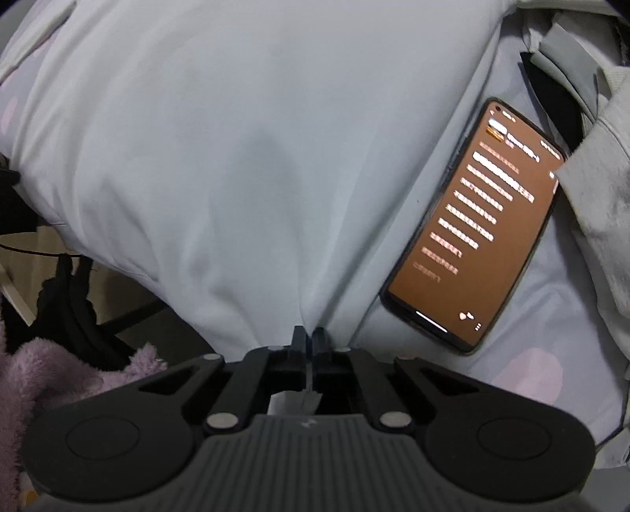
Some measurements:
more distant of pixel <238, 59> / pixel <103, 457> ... Pixel <238, 59>.
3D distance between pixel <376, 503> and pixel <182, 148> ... 0.213 metres.
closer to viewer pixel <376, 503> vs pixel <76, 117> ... Pixel <376, 503>.
